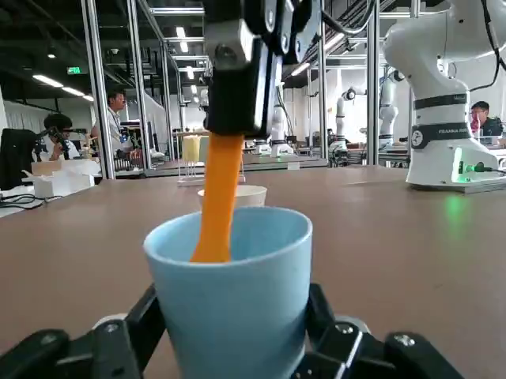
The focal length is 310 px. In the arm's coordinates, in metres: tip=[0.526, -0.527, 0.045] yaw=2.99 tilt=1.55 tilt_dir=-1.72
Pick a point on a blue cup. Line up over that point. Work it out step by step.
Blue cup: at (229, 303)
Spot straight below the gripper: below the picture
Gap right in the picture ~ 0.002 m
Gap up in the picture ~ -0.049 m (measured parallel to the ground, though from here the point appears above the landing spot)
Picture right, in the arm's axes = (cos(yaw), sin(yaw)) = (cos(2.99), sin(2.99)) = (-0.989, 0.151)
Picture up, in the arm's axes = (-sin(yaw), cos(yaw)) = (-0.151, -0.989)
Move = gap right * picture right + gap up * picture up = 0.002 * (-0.989, 0.151) + (-0.049) * (-0.151, -0.989) = (0.005, 0.049) m
Goal = tip + move = (0.526, -0.527) + (0.005, 0.049) = (0.531, -0.478) m
Length of the move = sqrt(0.005**2 + 0.049**2) = 0.049 m
Lined up before moving (within 0.02 m)? 0.049 >= 0.02, so no
